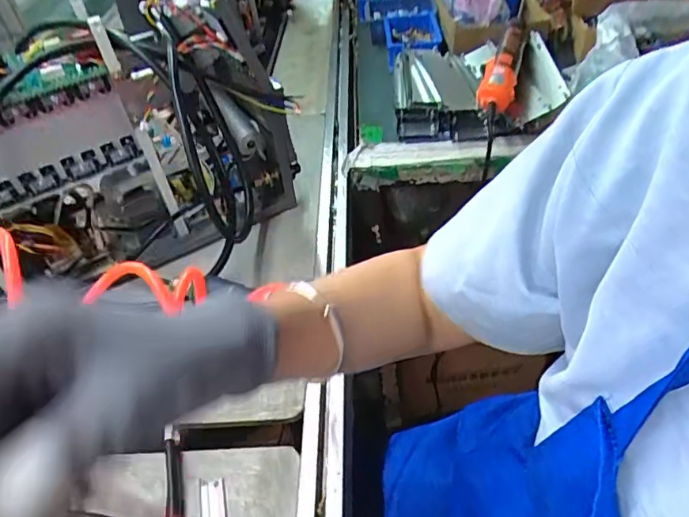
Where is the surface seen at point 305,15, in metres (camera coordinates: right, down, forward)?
(-0.086, -0.543, 1.210)

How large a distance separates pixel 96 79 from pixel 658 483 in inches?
24.80

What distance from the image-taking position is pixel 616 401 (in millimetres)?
230

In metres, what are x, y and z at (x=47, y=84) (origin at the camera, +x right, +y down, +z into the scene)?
(-0.322, -0.188, 0.590)

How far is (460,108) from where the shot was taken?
80.0 cm

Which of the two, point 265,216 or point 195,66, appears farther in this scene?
point 265,216

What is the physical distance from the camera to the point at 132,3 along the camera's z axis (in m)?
0.855

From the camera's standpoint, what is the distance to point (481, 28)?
3.266 ft

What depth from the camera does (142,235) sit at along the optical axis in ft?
2.438

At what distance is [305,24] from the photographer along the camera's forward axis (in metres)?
1.230

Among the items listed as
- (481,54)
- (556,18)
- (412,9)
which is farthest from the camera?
(412,9)

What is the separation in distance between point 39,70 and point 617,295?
619 millimetres

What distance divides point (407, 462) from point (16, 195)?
54.2cm

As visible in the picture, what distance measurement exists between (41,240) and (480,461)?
542 mm

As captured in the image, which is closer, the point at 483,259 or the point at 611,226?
the point at 611,226

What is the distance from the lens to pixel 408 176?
0.796m

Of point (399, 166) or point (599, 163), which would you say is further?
point (399, 166)

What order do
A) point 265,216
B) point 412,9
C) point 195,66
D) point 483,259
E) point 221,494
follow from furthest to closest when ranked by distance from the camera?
1. point 412,9
2. point 265,216
3. point 195,66
4. point 221,494
5. point 483,259

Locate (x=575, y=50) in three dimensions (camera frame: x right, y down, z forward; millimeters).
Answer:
(411, -369, 952)

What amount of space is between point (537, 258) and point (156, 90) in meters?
0.513

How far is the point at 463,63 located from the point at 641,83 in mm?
709

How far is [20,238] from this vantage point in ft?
2.039

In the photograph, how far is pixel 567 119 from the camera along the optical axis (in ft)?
0.826
